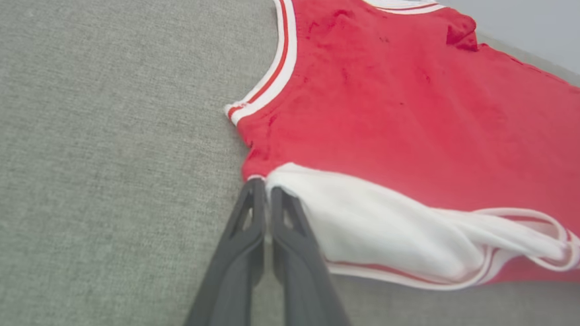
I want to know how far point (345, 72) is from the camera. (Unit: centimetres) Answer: around 24.5 cm
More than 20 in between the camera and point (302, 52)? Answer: no
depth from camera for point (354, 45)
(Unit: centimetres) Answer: around 26.1 cm
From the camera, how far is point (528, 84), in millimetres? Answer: around 347 mm
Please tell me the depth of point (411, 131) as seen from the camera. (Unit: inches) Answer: around 9.0 in
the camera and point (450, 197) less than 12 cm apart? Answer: no
